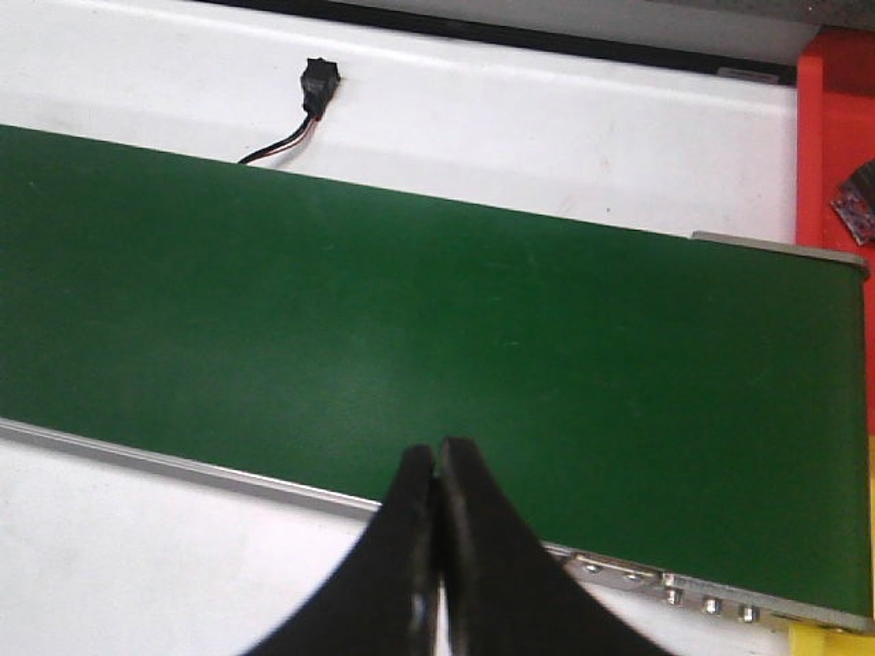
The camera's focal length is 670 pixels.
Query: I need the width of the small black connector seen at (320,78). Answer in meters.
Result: 0.022m
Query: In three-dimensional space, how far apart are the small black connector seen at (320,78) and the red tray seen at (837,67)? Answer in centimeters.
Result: 32.2cm
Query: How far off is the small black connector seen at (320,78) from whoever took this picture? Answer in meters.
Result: 0.440m
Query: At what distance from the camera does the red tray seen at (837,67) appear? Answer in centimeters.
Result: 41.5cm
